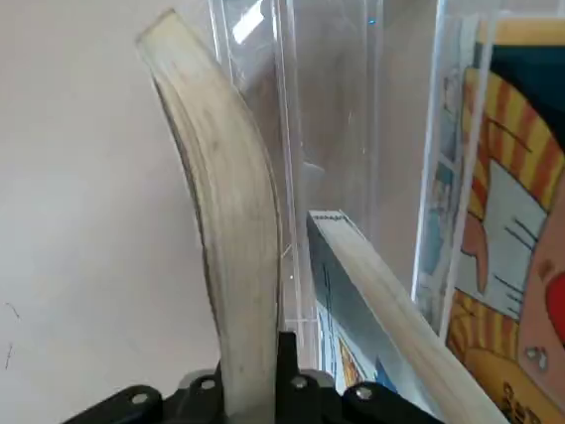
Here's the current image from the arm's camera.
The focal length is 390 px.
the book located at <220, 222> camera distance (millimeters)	111
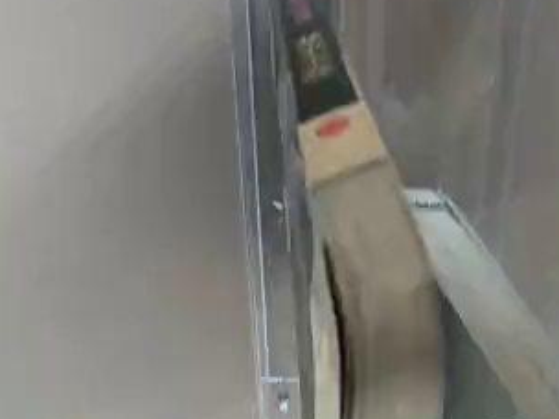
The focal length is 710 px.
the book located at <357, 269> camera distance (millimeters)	107
